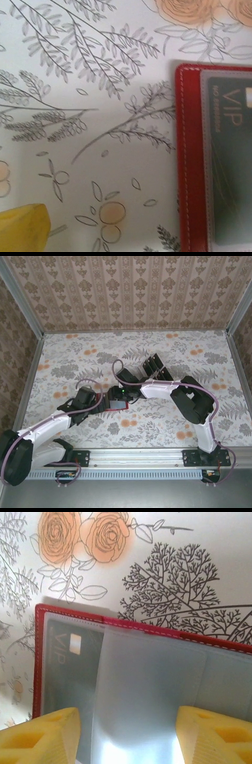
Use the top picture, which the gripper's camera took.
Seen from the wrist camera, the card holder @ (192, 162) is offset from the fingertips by 0.014 m right.
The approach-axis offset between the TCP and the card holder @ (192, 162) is 0.030 m.
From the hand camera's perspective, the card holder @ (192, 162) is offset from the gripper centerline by 0.004 m up.
